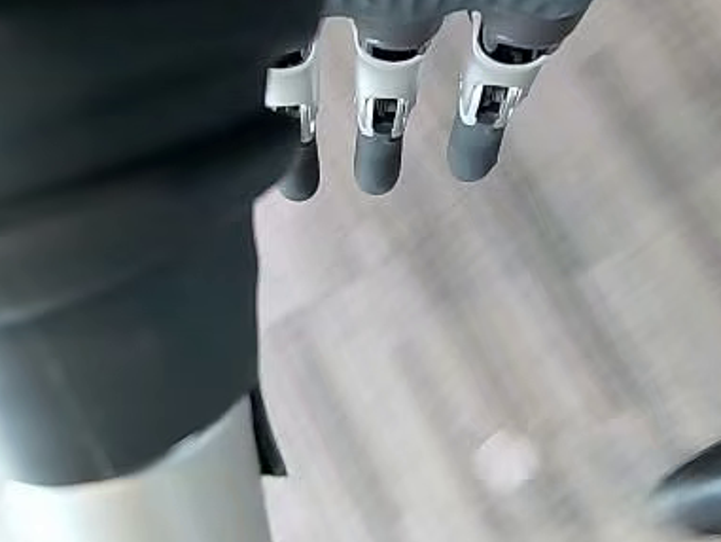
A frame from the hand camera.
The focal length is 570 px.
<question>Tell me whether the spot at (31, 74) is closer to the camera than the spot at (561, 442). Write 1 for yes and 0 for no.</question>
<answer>1</answer>
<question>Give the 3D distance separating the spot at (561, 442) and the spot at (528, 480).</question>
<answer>approximately 5.7 centimeters</answer>
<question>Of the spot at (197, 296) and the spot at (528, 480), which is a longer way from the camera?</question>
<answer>the spot at (528, 480)</answer>
